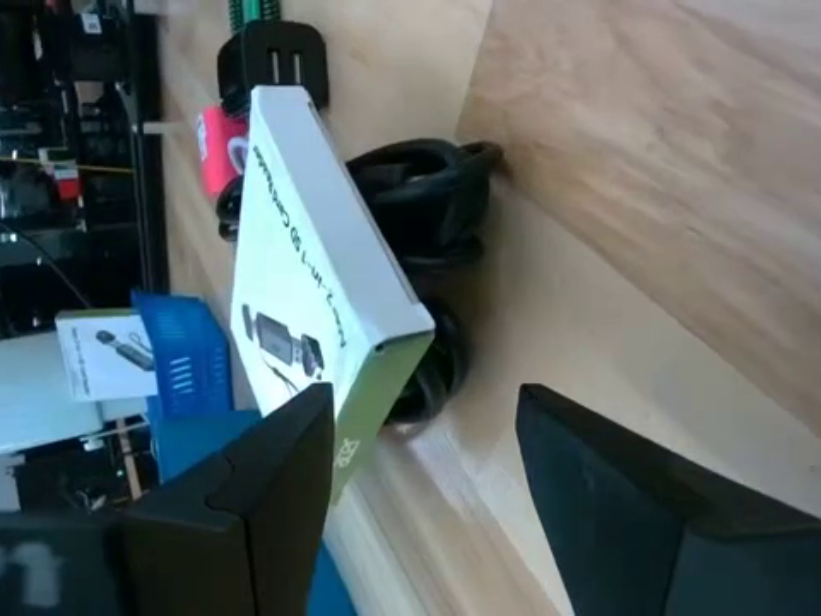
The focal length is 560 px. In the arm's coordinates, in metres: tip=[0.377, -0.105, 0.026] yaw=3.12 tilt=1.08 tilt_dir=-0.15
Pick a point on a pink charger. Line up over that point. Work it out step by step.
Pink charger: at (223, 130)
Going straight down, the gripper lands at: (572, 377)
Error right in the image: about -0.173 m
Error up in the image: about 0.066 m
Image right, in the arm's axes = (cos(yaw), sin(yaw)) = (cos(3.12), sin(3.12)) = (-1.000, 0.022)
Image up, in the arm's axes = (-sin(yaw), cos(yaw)) = (-0.022, -1.000)
Move = error right * image right + error up * image up = -0.173 * (-1.000, 0.022) + 0.066 * (-0.022, -1.000) = (0.172, -0.070) m
Target = tip + move = (0.377, -0.105) + (0.172, -0.070) = (0.549, -0.175) m
Distance to move = sqrt(0.172^2 + (-0.070)^2) = 0.186 m
Lined up before moving (within 0.02 m)? 0.186 >= 0.02, so no
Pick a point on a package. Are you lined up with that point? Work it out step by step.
Package: at (332, 324)
Going straight down, the gripper lands at: (572, 377)
Error right in the image: about -0.025 m
Error up in the image: about 0.013 m
Image right, in the arm's axes = (cos(yaw), sin(yaw)) = (cos(3.12), sin(3.12)) = (-1.000, 0.022)
Image up, in the arm's axes = (-sin(yaw), cos(yaw)) = (-0.022, -1.000)
Move = error right * image right + error up * image up = -0.025 * (-1.000, 0.022) + 0.013 * (-0.022, -1.000) = (0.025, -0.014) m
Target = tip + move = (0.377, -0.105) + (0.025, -0.014) = (0.402, -0.119) m
Distance to move = sqrt(0.025^2 + (-0.014)^2) = 0.029 m
Lined up (within 0.02 m)? 0.029 >= 0.02, so no
